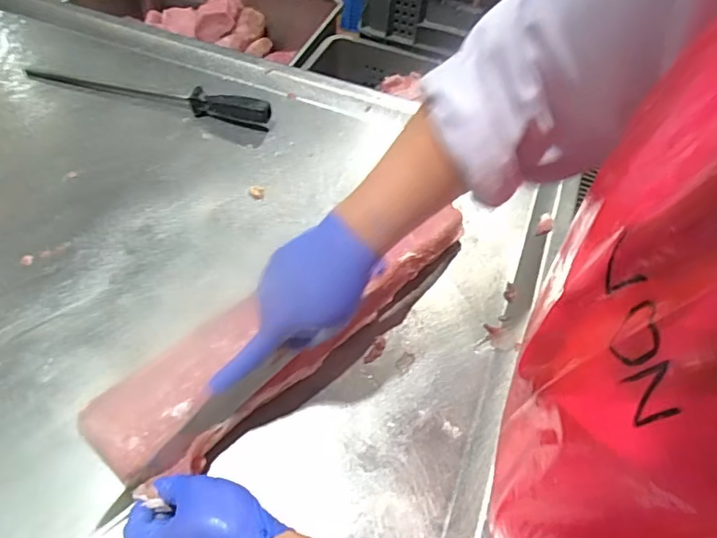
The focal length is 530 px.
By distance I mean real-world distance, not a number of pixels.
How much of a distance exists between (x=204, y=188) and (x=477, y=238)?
368 millimetres

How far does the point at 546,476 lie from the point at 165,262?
49.4cm

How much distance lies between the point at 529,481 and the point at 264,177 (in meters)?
0.539

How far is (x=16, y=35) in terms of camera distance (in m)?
0.856

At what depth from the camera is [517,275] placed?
64.3cm

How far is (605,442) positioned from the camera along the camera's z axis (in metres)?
0.245

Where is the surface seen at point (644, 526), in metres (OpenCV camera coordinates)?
(0.115, 0.103, 0.211)

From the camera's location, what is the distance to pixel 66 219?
25.92 inches

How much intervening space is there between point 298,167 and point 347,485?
17.21 inches

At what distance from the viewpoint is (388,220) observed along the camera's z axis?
407mm

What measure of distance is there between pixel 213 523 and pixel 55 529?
17.1 cm

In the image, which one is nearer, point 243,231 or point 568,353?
point 568,353

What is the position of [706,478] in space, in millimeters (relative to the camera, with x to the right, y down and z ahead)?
(127, 76, 192)

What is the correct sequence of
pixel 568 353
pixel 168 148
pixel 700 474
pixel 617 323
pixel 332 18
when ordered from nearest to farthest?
pixel 700 474 → pixel 617 323 → pixel 568 353 → pixel 168 148 → pixel 332 18

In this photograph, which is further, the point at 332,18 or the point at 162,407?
the point at 332,18

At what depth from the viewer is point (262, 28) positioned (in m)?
1.445

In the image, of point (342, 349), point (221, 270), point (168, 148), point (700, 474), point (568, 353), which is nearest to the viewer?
point (700, 474)

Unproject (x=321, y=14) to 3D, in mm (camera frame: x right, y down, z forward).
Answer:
(-99, -681, 1409)

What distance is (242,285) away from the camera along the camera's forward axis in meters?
0.609

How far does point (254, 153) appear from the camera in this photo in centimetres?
75.8

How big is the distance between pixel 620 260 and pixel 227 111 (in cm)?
64.6

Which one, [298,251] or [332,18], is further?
[332,18]

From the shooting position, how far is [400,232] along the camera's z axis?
416 mm
